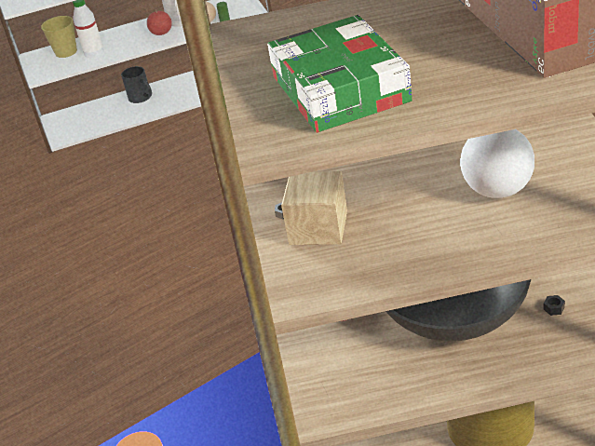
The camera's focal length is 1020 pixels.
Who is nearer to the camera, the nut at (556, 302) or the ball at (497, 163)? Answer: the ball
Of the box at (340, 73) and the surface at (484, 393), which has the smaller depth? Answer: the box at (340, 73)
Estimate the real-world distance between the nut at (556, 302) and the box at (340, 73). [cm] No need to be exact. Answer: 34 centimetres
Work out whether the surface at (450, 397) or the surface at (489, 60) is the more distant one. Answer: the surface at (450, 397)
